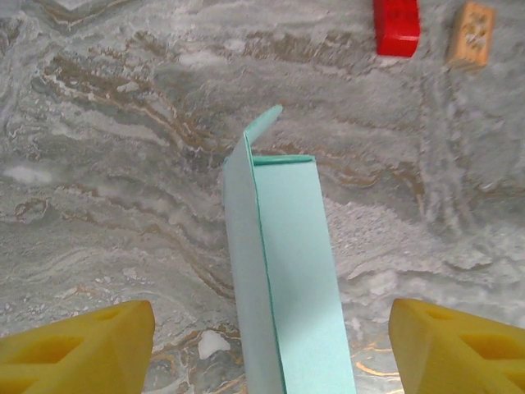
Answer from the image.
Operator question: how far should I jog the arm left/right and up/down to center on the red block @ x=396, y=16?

right: 10.6 cm / up: 9.3 cm

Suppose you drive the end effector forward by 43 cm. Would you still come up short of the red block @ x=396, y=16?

no

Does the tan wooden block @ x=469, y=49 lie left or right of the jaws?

right

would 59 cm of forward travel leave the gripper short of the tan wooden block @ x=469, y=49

no

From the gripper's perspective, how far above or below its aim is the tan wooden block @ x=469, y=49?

up: 6.8 cm

